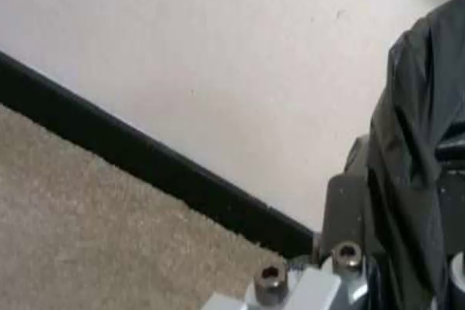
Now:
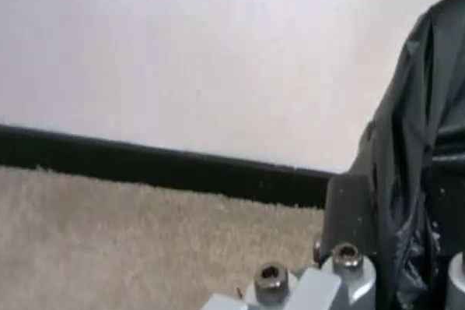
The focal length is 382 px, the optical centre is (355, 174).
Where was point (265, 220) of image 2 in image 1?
[224, 246]
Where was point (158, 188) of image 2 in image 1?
[113, 167]
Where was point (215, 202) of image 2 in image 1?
[174, 207]
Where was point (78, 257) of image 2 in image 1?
[1, 212]
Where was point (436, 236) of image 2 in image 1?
on the gripper
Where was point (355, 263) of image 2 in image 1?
on the gripper
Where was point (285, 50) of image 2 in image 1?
[295, 91]
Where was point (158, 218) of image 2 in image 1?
[107, 201]
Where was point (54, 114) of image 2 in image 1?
[15, 37]
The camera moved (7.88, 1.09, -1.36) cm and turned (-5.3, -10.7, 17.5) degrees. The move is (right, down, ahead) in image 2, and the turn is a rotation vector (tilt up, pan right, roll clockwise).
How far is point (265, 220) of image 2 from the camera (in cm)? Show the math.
In image 1: (224, 246)
Lens distortion: small, but non-square pixels can throw off triangulation
Estimated depth ≈ 58.9 cm
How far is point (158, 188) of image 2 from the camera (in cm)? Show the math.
In image 1: (113, 167)
Lens distortion: small
Corrected for the turn = (113, 167) rotated by (5.3, 10.7, -17.5) degrees = (206, 191)
Shift in x = 206 - 158 = 48 px
Pixels from centre = 206 - 355 = -149 px
Depth = (focal length × move right - pixels from centre × move ahead) / shift = (382 × 7.88 - (-149) × (-1.36)) / 48 = (3010.16 - 202.64) / 48 = 2807.52 / 48 = 58.5 cm
